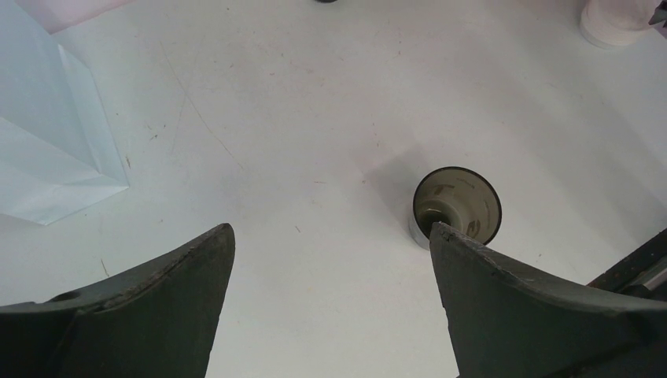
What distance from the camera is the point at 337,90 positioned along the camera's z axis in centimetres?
48.7

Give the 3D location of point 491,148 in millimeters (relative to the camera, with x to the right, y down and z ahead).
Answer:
(212, -57, 458)

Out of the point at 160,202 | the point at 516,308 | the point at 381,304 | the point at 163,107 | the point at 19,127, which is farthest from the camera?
the point at 163,107

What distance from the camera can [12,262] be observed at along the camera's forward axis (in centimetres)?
41.3

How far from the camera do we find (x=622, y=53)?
50.5 cm

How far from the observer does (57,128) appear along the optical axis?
345 millimetres

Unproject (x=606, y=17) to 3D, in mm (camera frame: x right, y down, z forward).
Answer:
(389, -248, 482)

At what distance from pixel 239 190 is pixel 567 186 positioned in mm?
431

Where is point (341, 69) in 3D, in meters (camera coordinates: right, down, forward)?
(0.010, -0.178, 0.498)

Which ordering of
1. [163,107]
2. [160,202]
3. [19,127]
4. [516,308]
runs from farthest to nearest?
[163,107]
[160,202]
[19,127]
[516,308]

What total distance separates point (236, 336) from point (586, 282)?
0.421 metres

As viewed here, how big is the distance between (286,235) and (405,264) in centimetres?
15.1

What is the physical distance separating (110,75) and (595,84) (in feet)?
2.340

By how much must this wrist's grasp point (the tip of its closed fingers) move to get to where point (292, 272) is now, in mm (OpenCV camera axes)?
(-50, 81, 259)

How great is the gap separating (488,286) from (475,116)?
0.431 m

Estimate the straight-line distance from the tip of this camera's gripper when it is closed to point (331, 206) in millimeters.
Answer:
284

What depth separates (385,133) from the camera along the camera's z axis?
46.5cm

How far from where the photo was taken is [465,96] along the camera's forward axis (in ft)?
1.585

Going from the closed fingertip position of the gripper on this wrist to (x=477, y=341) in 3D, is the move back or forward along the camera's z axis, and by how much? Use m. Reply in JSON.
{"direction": "back", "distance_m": 0.050}

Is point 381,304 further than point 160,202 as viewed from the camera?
No

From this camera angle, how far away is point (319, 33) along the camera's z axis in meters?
0.519

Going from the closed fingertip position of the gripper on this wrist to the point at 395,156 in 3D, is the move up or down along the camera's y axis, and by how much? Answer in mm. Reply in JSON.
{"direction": "up", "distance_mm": 64}

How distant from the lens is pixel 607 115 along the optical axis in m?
0.473

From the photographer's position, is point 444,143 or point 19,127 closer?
point 19,127

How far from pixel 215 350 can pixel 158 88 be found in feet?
1.207

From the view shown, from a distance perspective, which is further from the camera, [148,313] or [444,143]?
[444,143]

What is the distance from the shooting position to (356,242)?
1.377 ft
